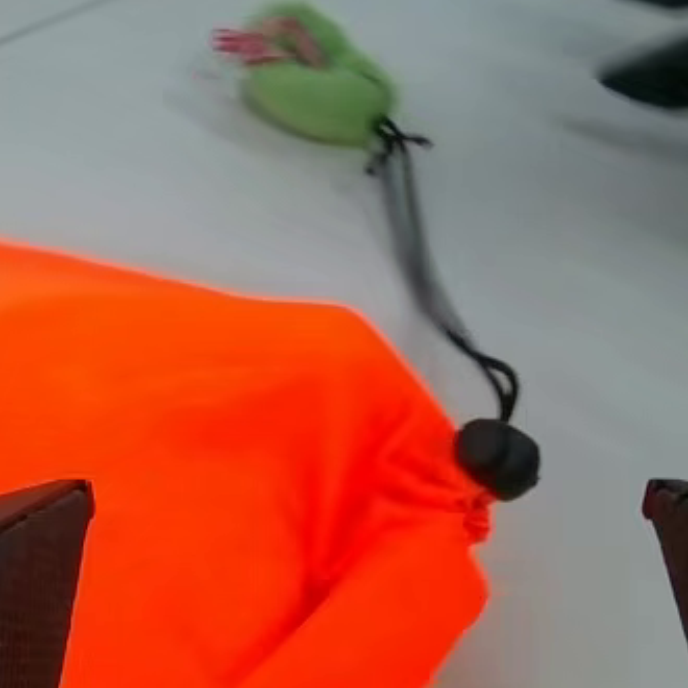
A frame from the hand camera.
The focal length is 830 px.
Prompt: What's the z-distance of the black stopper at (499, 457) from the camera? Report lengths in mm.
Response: Approximately 151 mm.

